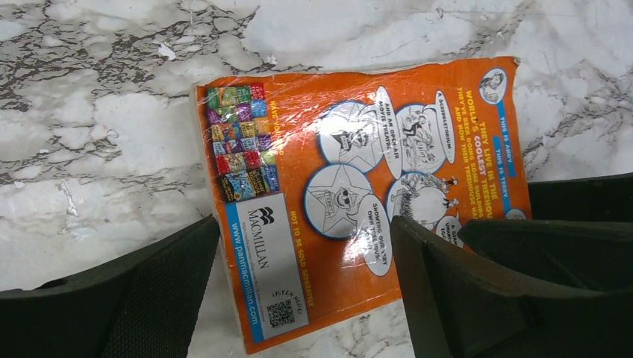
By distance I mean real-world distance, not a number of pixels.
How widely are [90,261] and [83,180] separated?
38 millimetres

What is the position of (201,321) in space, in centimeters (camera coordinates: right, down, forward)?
(-6.1, 7.2, 16.7)

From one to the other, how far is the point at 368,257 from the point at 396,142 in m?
0.06

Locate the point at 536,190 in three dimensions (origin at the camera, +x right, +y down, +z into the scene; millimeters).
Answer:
(151, 5, 223)

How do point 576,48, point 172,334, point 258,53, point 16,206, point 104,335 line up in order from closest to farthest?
1. point 104,335
2. point 172,334
3. point 16,206
4. point 258,53
5. point 576,48

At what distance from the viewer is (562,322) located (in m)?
0.05

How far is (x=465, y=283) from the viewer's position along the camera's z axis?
3.07 inches

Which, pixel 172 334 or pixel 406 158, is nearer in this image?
pixel 172 334

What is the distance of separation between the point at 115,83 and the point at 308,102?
0.10 metres

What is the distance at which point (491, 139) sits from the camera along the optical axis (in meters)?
0.20

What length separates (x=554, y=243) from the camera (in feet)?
0.47

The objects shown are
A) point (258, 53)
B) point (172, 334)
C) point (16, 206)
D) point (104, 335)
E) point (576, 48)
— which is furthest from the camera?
point (576, 48)

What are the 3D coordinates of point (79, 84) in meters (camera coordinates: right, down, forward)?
(-0.115, -0.047, 0.154)

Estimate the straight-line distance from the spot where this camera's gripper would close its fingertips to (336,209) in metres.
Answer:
0.02

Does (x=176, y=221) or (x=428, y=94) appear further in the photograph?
(x=428, y=94)

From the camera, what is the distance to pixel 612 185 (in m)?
0.20

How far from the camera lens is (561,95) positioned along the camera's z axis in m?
0.27

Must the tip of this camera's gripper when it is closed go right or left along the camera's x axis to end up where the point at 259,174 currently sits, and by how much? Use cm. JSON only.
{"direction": "left", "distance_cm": 2.1}

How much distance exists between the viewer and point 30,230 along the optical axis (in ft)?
0.47

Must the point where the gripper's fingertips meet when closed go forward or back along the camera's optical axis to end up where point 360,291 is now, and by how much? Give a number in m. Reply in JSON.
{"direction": "forward", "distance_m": 0.020}

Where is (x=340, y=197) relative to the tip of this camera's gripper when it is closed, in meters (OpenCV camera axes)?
(0.018, -0.011, 0.017)

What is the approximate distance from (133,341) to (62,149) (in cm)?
11.5

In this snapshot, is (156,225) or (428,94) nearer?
(156,225)

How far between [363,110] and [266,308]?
111 millimetres

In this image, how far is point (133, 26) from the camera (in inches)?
6.42

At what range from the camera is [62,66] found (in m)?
0.15

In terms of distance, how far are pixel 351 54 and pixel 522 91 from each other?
149mm
